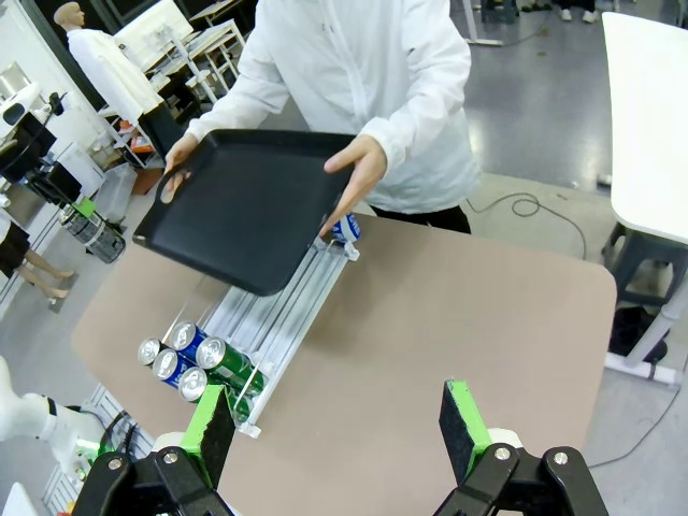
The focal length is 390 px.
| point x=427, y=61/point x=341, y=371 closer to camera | Point x=427, y=61. |
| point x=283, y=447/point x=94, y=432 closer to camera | Point x=283, y=447. |
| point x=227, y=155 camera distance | 70 centimeters. |
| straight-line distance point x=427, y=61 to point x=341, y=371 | 52 centimeters. |
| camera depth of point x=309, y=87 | 66 centimeters. |
